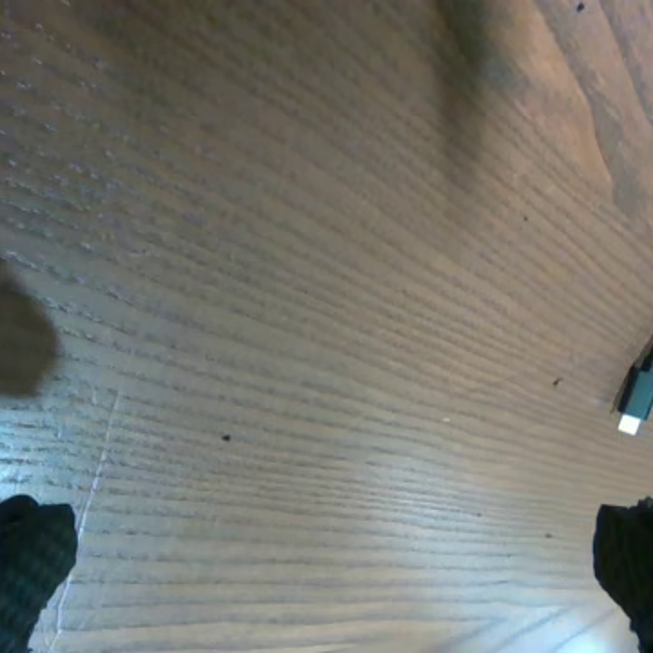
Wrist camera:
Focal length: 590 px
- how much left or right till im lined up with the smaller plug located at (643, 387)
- 5 in right
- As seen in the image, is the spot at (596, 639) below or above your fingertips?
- below
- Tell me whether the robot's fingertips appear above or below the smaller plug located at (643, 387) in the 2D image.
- below
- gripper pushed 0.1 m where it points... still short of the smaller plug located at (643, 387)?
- yes
